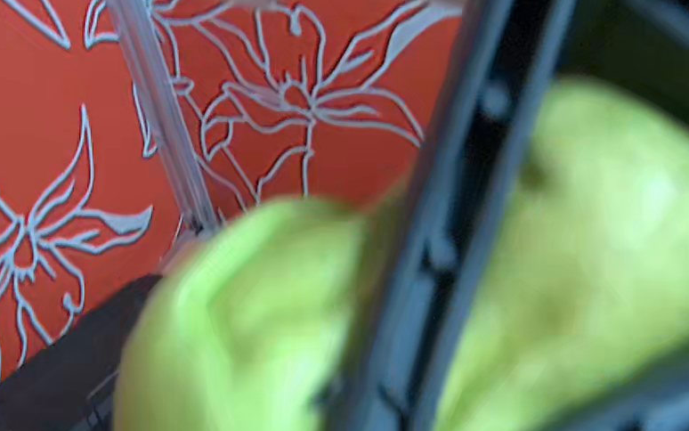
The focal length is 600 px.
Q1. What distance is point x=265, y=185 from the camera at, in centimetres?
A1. ~84.0 centimetres

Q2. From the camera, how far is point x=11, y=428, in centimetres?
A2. ~48.7 centimetres

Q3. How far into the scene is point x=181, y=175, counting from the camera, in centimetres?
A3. ~85.9 centimetres

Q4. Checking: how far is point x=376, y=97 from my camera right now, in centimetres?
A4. ~72.0 centimetres

